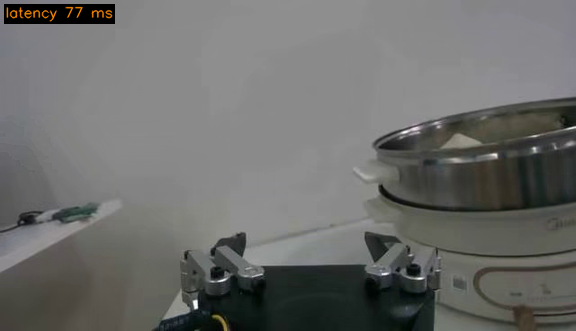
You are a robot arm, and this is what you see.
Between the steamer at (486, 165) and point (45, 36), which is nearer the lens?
steamer at (486, 165)
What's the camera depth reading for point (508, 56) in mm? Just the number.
671
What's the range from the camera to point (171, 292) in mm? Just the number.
806
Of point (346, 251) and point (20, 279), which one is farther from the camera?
point (20, 279)
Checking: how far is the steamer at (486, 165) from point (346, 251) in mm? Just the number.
362
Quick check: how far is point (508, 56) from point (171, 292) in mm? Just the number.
1024
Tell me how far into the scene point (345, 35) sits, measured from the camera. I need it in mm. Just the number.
669
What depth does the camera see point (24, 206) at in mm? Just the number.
752
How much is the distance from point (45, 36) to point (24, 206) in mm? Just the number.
423
